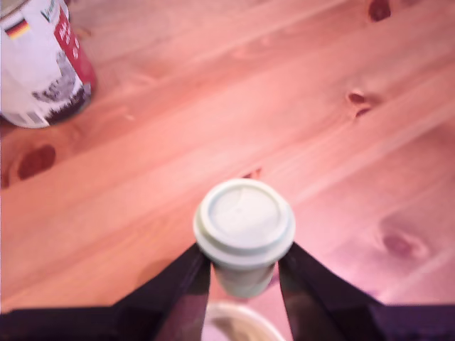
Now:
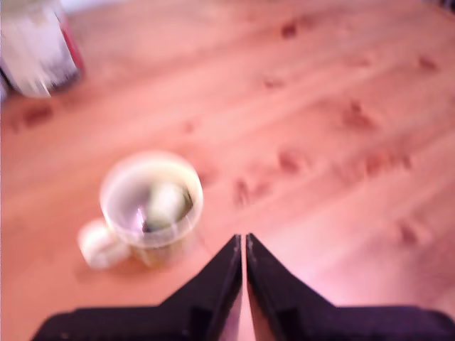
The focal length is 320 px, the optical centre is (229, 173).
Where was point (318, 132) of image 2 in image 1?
[438, 185]
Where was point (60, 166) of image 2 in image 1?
[65, 245]
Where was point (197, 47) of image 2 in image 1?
[249, 38]
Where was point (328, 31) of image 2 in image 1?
[436, 8]
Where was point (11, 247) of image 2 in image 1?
out of view
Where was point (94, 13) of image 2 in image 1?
out of view
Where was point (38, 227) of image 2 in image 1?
out of view
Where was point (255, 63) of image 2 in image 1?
[335, 64]
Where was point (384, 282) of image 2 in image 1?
out of view
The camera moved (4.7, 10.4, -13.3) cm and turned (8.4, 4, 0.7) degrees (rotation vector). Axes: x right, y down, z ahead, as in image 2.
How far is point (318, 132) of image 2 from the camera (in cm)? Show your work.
Same point in image 1: (438, 185)
Lens distortion: small
Without the rotation = (438, 185) rotated by (-8.4, -4, -0.7) degrees = (411, 229)
Parallax in y = 229 − 132 = 97 px
Pixels from centre = 229 − 173 = 56 px
Depth = (focal length × move down − pixels from centre × move ahead) / parallax = (320 × 10.4 − 56 × (-13.3)) / 97 = (3328 − (-744.8)) / 97 = 4072.8 / 97 = 42.0 cm
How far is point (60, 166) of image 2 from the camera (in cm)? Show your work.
Same point in image 1: (65, 245)
Lens distortion: small
Without the rotation = (65, 245) rotated by (-8.4, -4, -0.7) degrees = (28, 303)
Parallax in y = 303 − 166 = 137 px
Pixels from centre = 303 − 173 = 130 px
Depth = (focal length × move down − pixels from centre × move ahead) / parallax = (320 × 10.4 − 130 × (-13.3)) / 137 = (3328 − (-1729)) / 137 = 5057 / 137 = 36.9 cm
